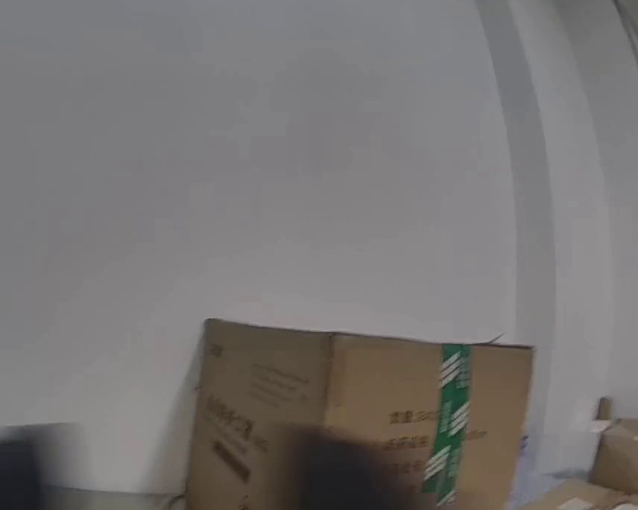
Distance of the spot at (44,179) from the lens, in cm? 90.5 cm.
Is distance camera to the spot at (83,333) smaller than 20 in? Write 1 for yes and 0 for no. 0
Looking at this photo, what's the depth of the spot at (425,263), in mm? 1581 mm.
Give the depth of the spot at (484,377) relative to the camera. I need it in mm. 749 mm.
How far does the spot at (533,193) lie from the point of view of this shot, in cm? 192.7 cm.
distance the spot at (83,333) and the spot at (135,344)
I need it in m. 0.139 m.
